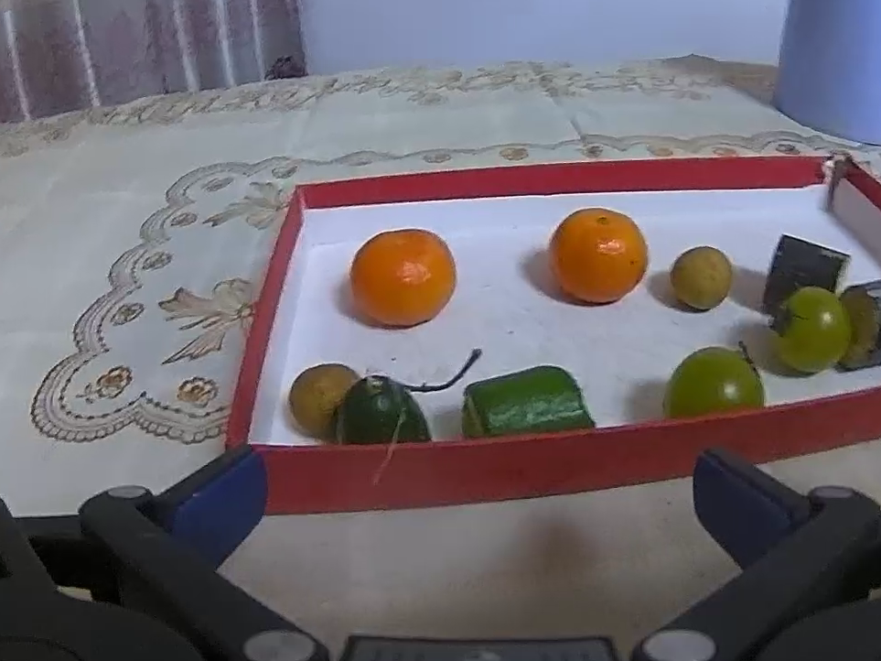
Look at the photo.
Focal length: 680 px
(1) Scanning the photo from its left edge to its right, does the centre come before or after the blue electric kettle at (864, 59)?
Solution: before
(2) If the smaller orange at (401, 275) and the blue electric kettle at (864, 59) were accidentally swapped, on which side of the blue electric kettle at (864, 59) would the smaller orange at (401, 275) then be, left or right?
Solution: right
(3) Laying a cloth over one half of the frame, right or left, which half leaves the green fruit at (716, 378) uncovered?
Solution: left
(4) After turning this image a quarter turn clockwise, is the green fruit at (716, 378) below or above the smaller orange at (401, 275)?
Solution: below
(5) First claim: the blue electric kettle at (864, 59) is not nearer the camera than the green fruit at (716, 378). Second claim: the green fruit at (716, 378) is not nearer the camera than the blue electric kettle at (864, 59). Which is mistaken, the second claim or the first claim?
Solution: the second claim
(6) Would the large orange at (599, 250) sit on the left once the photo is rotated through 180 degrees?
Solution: yes
